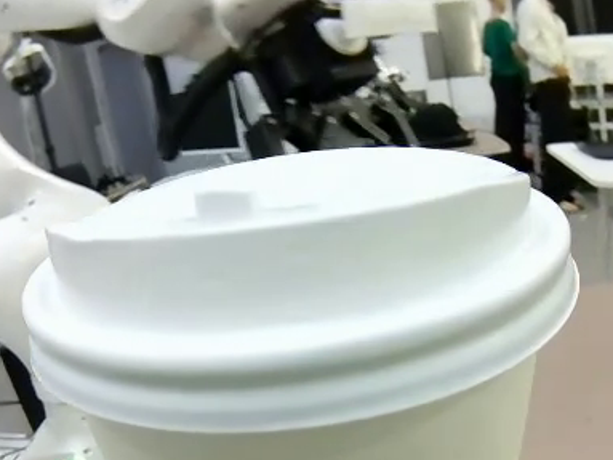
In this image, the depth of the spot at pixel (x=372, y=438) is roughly 0.062 metres.
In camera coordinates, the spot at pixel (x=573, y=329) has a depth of 0.665 metres.
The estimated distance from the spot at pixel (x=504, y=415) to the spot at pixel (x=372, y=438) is 0.022 metres.
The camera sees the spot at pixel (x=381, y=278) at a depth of 0.060 metres.
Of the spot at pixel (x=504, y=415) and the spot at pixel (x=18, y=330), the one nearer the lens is the spot at pixel (x=504, y=415).
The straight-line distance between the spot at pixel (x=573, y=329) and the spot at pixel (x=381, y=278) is 0.696 metres.
